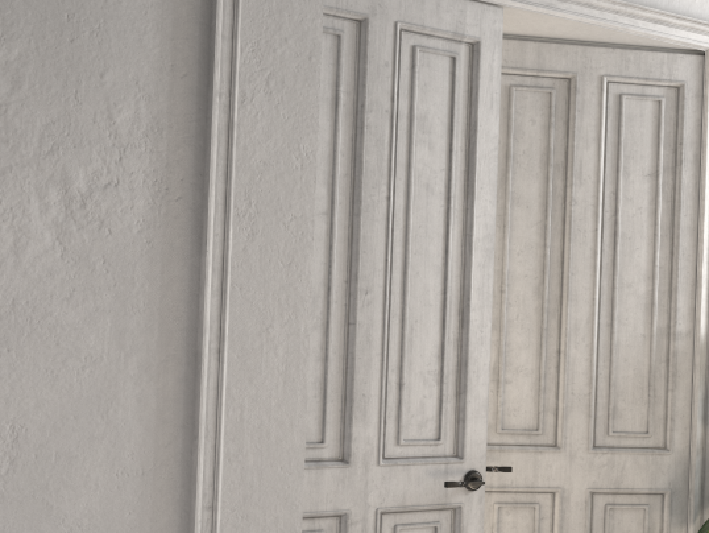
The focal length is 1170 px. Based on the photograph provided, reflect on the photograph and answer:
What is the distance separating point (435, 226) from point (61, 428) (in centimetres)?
155

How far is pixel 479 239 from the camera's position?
447cm

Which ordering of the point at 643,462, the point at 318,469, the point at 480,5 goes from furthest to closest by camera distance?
the point at 643,462 → the point at 480,5 → the point at 318,469

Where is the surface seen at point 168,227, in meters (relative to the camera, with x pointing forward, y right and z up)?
(3.86, -0.60, 0.12)

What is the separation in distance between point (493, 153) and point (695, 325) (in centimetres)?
127

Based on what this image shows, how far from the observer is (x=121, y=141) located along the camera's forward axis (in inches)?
149

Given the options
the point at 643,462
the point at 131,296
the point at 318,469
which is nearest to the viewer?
the point at 131,296

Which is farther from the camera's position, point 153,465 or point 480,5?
point 480,5

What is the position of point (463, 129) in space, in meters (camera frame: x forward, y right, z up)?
(4.47, 0.42, 0.52)

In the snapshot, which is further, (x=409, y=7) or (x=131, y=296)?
(x=409, y=7)

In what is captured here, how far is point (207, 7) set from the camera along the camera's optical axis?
12.9 ft

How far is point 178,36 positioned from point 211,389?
1158 mm

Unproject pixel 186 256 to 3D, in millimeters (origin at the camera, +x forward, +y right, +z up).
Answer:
(3886, -545, 31)

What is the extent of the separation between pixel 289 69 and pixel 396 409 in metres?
1.28

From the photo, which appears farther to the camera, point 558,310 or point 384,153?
point 558,310

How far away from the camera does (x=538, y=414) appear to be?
4.93m

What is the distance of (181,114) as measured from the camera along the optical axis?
389 cm

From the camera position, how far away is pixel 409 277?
432 centimetres

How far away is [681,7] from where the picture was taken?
16.3ft

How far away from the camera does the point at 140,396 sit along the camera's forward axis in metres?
3.80

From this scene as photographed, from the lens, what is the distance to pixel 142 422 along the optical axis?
380 cm

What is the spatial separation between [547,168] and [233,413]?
1844 mm

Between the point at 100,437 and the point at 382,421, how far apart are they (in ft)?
3.37
